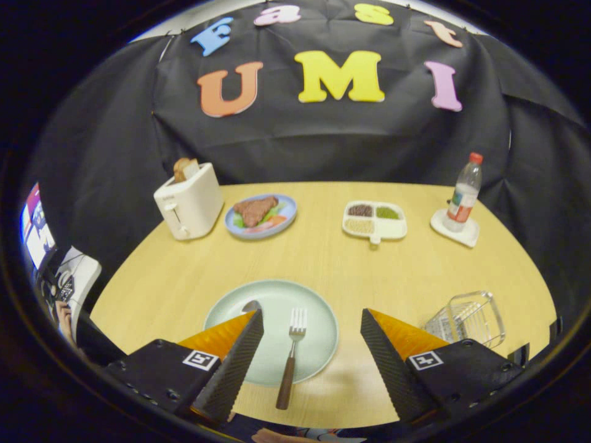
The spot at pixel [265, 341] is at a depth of 9.2 inches.
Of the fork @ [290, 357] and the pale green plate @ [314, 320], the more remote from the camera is the pale green plate.
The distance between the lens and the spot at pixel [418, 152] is 26.6 inches.
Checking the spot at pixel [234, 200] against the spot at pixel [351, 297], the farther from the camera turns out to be the spot at pixel [234, 200].
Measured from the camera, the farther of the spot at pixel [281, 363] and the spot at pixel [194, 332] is the spot at pixel [194, 332].
